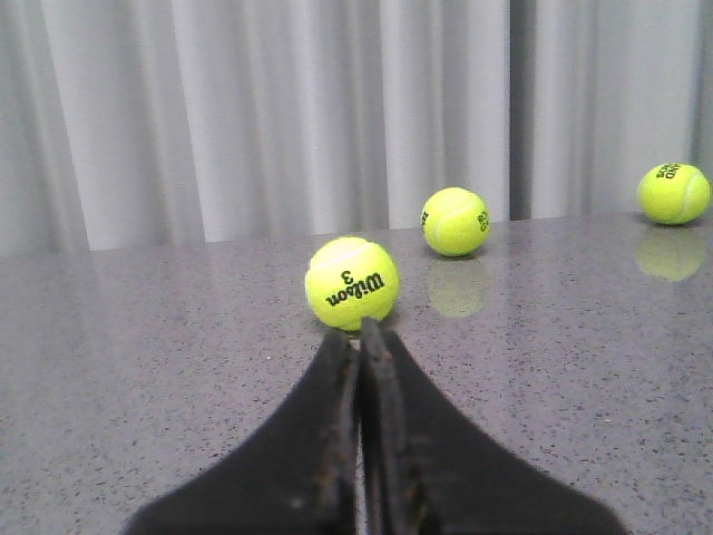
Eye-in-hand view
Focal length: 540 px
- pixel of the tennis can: not found
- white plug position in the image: not in view
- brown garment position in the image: not visible
- which nearer pixel <140, 469> vs the tennis ball at <351, 283>: pixel <140, 469>
